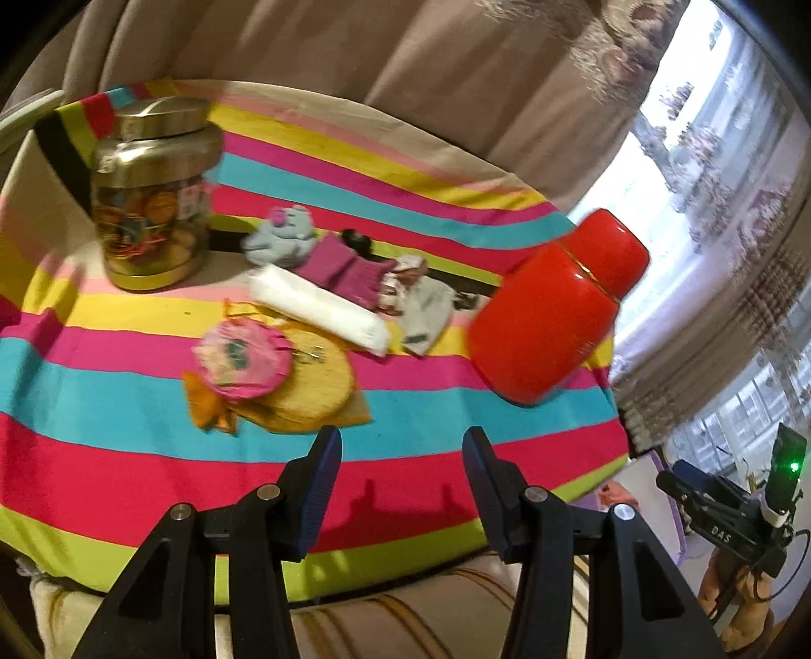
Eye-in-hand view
Input: Give your best guess for how wide the white rolled cloth is. Give it in meters. Just the number.
Output: 0.035
Input: nearer the camera? the white rolled cloth or the pale grey sock at (428, 312)
Output: white rolled cloth
Input: Which of these two is further from the camera: the magenta sock at (349, 270), the gold-lidded jar?
Output: magenta sock
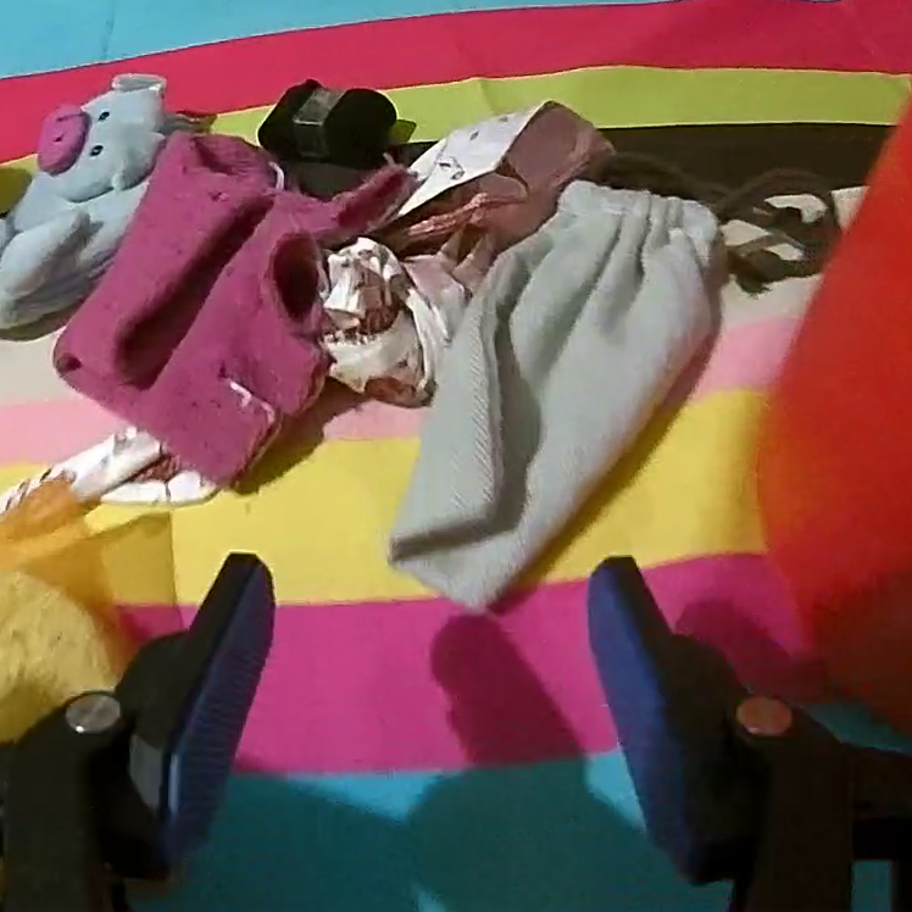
Input: Give your best guess for how wide the pale grey drawstring pouch is. Give it in meters. Just the number.
Output: 0.053
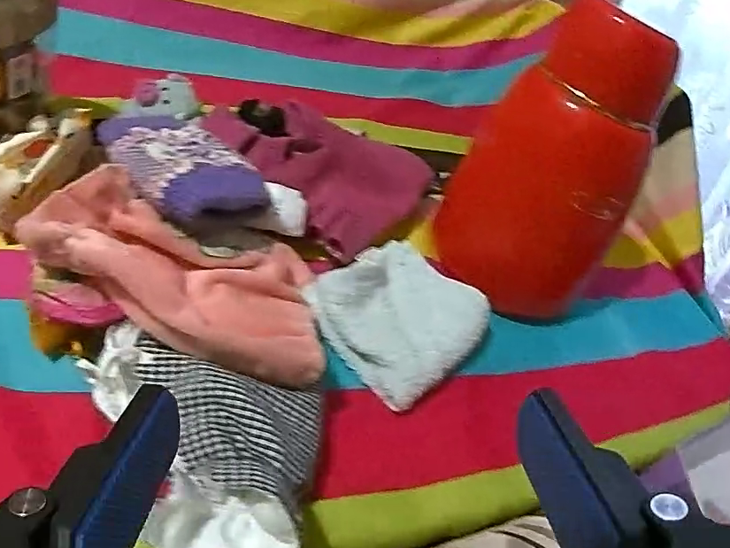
Input: Give your best guess for how wide the pale blue folded cloth is. Give it in meters. Just the number.
Output: 0.099
